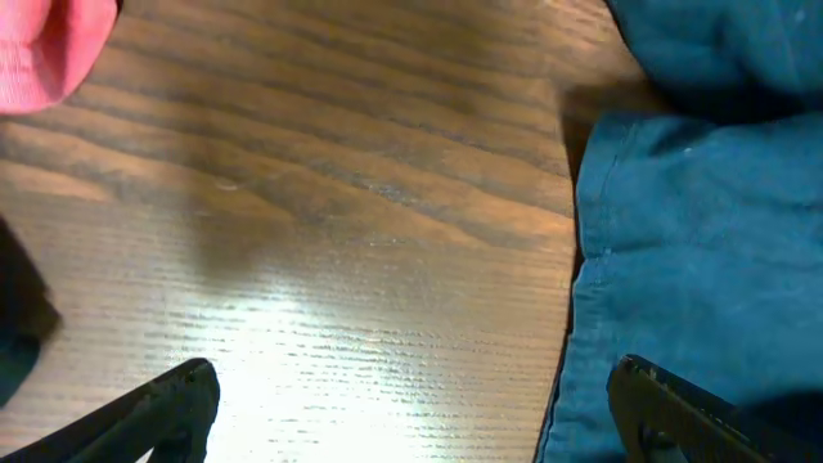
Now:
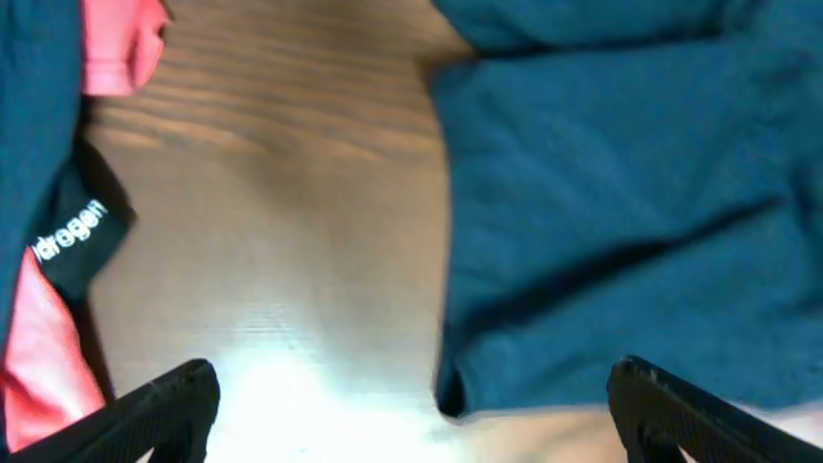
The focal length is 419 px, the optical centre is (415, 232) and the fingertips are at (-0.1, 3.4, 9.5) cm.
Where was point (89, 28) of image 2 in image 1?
out of view
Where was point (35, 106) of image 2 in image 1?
out of view
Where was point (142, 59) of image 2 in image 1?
[77, 37]
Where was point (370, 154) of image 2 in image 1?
[458, 233]
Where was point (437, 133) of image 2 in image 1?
[568, 204]
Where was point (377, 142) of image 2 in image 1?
[471, 213]
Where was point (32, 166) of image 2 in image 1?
out of view
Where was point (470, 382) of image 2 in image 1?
out of view
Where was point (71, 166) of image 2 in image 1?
out of view
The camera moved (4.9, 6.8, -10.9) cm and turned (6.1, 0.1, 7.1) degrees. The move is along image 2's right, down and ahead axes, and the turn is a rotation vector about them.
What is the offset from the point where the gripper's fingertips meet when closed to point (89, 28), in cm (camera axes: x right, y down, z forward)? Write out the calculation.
Same point in image 1: out of view, so can't triangulate
Depth by eye ≈ 21.9 cm
Right of the camera ≈ -17.3 cm
Down from the camera ≈ -10.8 cm
From the fingertips = (right, down, depth) - fingertips = (-17.3, -10.8, 21.9) - (-0.1, 3.4, 9.5) = (-17.2, -14.2, 12.4) cm
Between the fingers? no
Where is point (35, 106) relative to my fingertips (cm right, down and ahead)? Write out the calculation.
Same point in image 1: out of view, so can't triangulate
Depth by eye ≈ 20.4 cm
Right of the camera ≈ -18.7 cm
Down from the camera ≈ -6.2 cm
From the fingertips = (right, down, depth) - fingertips = (-18.7, -6.2, 20.4) - (-0.1, 3.4, 9.5) = (-18.6, -9.6, 10.9) cm
Between the fingers? no
